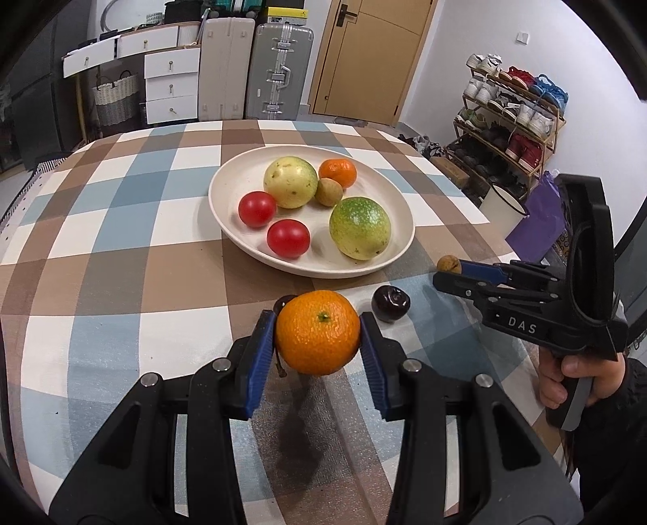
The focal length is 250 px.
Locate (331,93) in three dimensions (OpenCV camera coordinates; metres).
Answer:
(0.129, -1.375, 1.819)

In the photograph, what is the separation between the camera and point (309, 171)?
0.208m

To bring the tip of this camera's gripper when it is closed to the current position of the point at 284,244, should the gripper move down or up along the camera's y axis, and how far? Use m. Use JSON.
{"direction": "up", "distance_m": 0.041}

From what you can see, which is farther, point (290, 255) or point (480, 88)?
point (480, 88)

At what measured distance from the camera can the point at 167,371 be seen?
11.9 centimetres

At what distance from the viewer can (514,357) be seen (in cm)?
17.0

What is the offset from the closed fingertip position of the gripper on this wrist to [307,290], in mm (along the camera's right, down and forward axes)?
(-6, -7, 54)

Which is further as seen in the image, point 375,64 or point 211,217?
point 375,64

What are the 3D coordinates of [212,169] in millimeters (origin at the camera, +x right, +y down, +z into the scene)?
(-125, -100, 269)

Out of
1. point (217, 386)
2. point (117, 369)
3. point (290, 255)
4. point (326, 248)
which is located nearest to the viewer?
point (217, 386)

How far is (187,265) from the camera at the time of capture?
17.5 cm

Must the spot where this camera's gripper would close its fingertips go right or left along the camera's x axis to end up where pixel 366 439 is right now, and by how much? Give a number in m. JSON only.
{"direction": "right", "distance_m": 0.030}

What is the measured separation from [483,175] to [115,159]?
5.442 feet

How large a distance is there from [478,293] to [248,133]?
381mm

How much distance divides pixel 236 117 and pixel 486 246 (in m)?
1.550

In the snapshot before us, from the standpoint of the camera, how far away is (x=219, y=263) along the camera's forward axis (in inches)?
7.22

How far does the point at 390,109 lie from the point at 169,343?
2557mm

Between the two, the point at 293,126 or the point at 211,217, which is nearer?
the point at 211,217

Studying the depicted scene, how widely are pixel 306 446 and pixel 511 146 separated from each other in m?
1.578

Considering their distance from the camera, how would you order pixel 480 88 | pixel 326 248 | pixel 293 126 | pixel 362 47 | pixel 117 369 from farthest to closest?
pixel 362 47 > pixel 480 88 > pixel 293 126 > pixel 326 248 > pixel 117 369

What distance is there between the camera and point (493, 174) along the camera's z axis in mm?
1181

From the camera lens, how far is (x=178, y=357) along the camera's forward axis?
0.128 m

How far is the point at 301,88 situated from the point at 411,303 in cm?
153.4

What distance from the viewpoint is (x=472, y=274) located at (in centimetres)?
20.5

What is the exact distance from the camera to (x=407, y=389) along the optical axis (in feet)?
0.219

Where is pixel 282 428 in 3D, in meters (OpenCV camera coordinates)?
(-0.019, 0.099, 0.115)

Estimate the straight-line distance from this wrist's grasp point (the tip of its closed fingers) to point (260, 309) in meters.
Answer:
0.052
